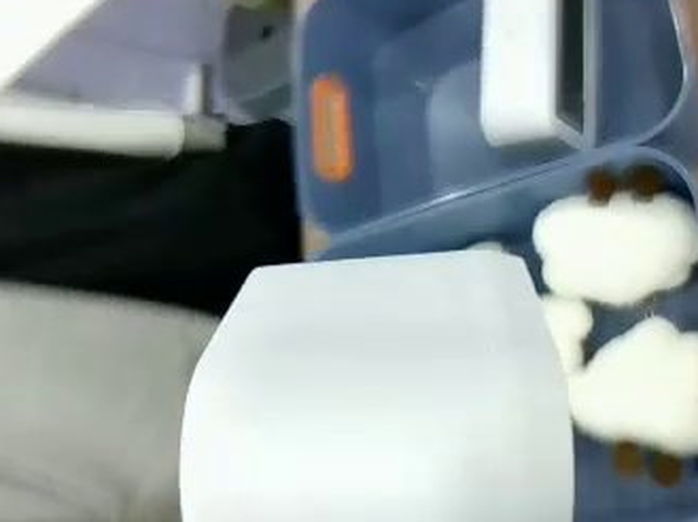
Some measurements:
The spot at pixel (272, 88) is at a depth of 142.5 cm.
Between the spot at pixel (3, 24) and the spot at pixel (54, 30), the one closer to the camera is the spot at pixel (54, 30).
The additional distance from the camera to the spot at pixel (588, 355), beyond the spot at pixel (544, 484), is 38.3 cm.
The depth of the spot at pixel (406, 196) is 58.5 cm.
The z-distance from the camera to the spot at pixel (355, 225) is 55.9 cm.
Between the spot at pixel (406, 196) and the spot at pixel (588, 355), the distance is 19.4 cm.
